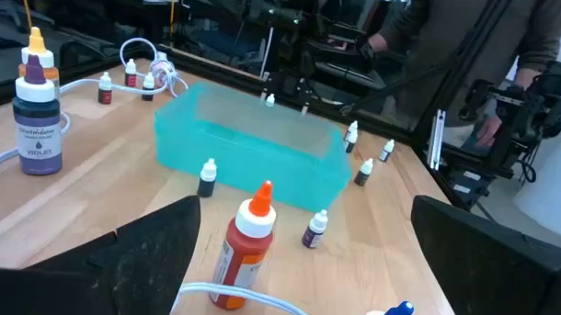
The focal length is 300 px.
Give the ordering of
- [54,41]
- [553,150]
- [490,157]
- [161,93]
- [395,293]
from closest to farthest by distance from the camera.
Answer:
[395,293] < [161,93] < [490,157] < [553,150] < [54,41]

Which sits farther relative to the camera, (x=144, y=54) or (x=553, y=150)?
(x=553, y=150)

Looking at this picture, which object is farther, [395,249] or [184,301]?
[395,249]

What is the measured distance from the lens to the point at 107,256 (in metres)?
0.06

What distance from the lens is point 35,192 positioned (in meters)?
0.28

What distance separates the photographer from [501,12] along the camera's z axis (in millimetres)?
633

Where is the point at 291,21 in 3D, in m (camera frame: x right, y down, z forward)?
(0.025, -0.289, 0.633)

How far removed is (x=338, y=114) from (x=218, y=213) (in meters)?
0.52

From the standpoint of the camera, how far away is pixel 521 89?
0.67 m

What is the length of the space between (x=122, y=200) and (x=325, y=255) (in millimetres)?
226

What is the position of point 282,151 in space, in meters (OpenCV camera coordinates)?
(0.004, -0.009, 0.521)

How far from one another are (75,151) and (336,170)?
0.33 meters

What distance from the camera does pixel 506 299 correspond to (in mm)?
67

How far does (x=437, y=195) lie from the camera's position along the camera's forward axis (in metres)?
0.57

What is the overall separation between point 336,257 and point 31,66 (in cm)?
35.3

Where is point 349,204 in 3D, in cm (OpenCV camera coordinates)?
(10.2, 7.0, 44.3)

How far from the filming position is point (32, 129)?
0.914ft

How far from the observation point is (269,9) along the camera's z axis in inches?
22.62

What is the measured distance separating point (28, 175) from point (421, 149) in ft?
2.61

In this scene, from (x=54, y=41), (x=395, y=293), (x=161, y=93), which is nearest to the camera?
(x=395, y=293)

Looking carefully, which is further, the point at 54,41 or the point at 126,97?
the point at 54,41

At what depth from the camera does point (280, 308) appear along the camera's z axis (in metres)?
0.24
